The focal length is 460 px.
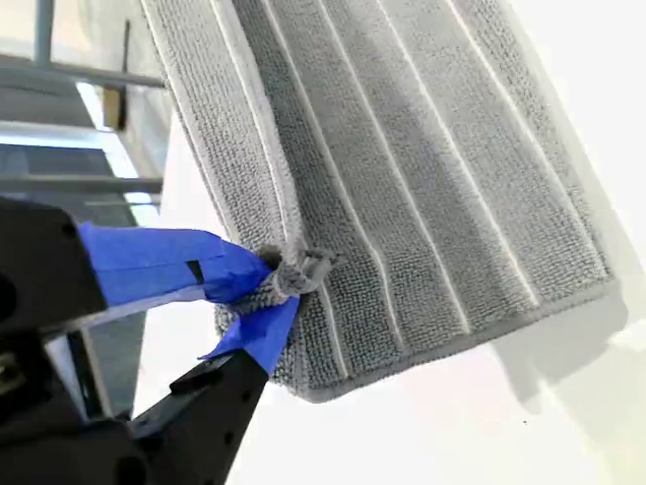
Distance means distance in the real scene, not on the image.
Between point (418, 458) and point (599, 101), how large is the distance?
7.52 inches

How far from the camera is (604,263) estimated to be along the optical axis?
16.1 centimetres

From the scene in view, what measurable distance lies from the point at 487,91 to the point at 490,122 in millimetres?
13

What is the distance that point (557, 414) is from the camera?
187mm

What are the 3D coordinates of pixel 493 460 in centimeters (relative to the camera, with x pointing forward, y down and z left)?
(21.2, 10.0, -7.8)

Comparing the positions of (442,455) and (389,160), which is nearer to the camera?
(389,160)

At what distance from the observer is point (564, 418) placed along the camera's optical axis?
0.18m

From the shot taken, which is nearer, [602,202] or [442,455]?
[602,202]

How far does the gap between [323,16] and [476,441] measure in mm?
203

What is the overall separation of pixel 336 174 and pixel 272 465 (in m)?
0.28

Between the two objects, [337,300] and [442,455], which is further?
[442,455]

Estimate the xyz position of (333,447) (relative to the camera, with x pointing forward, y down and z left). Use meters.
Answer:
(0.300, 0.133, -0.007)

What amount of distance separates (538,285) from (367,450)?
169 millimetres

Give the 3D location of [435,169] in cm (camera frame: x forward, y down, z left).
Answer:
(17.4, -2.8, -4.3)

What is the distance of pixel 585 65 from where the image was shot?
0.546 feet

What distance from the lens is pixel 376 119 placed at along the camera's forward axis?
180mm

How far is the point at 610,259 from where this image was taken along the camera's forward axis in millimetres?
164

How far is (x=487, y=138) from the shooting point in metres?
0.17

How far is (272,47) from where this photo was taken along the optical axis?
18.3 centimetres

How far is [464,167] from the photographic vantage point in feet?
0.57

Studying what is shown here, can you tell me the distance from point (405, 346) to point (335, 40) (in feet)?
0.41
